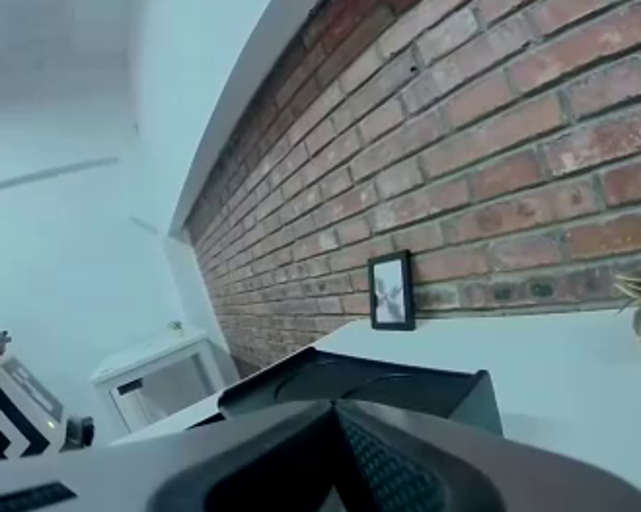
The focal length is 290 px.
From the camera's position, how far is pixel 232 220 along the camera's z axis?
49.60 inches

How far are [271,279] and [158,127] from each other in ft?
3.640

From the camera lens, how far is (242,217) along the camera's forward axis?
1.166m

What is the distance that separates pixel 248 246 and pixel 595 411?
3.791 feet

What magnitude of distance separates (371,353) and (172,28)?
4.497 feet

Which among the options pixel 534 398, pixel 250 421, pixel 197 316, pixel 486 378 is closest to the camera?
pixel 250 421

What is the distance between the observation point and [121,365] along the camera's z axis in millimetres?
1169

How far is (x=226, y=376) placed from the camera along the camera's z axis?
6.764ft

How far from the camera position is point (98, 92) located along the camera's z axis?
1.927 m

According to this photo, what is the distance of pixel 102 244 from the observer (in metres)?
1.850

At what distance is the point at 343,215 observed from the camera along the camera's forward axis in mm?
672

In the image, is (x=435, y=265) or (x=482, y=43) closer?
(x=482, y=43)

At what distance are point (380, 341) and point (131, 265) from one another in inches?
79.89

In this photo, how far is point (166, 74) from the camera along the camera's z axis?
3.693ft

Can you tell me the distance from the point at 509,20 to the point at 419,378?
18.13 inches

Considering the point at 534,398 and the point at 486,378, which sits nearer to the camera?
the point at 486,378

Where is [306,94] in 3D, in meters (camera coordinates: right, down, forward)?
(-0.036, -0.390, 0.661)

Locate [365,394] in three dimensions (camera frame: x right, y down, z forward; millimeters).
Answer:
(36, 113, 224)

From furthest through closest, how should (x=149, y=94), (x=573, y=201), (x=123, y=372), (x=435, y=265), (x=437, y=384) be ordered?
(x=149, y=94), (x=123, y=372), (x=435, y=265), (x=573, y=201), (x=437, y=384)

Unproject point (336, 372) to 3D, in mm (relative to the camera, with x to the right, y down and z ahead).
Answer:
(15, 119, 286)

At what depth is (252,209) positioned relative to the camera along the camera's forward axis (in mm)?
1071

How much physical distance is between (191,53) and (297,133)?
512 millimetres

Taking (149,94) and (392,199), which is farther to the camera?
(149,94)
